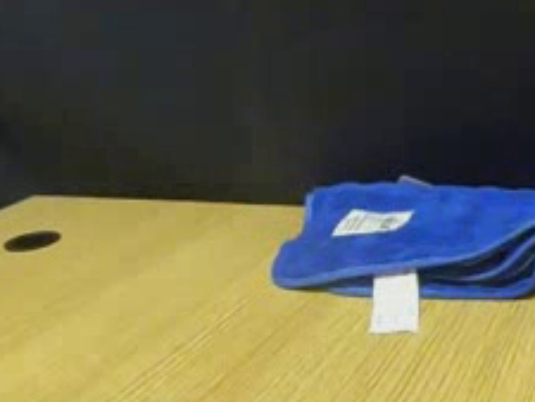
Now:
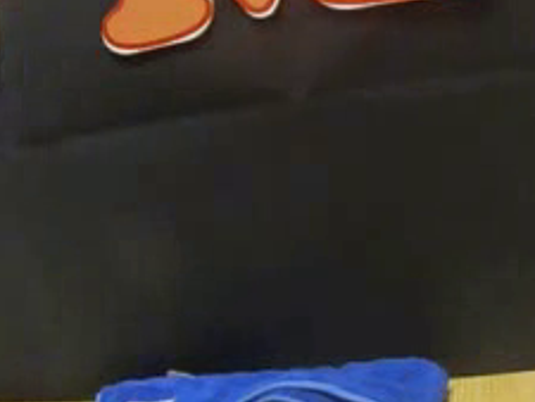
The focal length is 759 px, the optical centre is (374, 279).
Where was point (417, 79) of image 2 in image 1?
out of view
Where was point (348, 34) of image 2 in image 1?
out of view
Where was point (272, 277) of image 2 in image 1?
out of view
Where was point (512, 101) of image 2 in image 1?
out of view
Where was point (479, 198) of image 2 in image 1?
out of view
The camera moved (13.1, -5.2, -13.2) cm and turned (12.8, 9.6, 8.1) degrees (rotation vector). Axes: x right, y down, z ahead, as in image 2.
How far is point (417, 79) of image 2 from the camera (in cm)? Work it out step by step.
Match in image 1: out of view, so can't triangulate
Estimated depth ~ 62.3 cm
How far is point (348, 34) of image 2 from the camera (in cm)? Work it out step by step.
Match in image 1: out of view, so can't triangulate
Estimated depth ~ 62.6 cm
